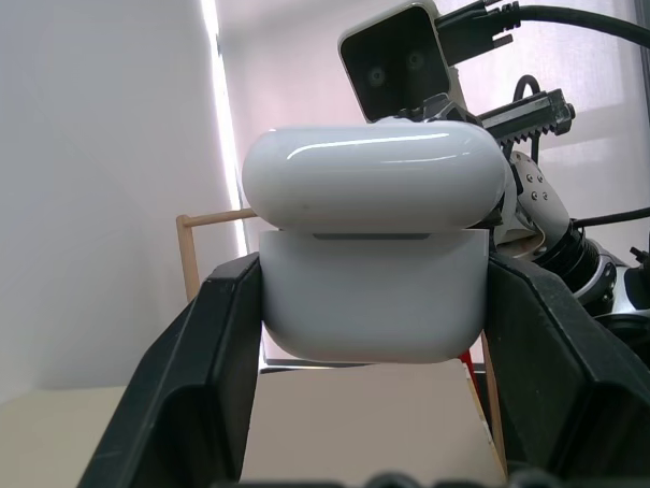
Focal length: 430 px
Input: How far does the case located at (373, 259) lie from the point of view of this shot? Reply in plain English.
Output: The distance from the camera to the case located at (373, 259) comes out to 9.0 cm.
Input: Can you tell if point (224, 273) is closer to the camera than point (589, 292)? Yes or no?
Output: Yes.
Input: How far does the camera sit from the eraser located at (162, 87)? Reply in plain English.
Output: I don't see the eraser anywhere in the frame.
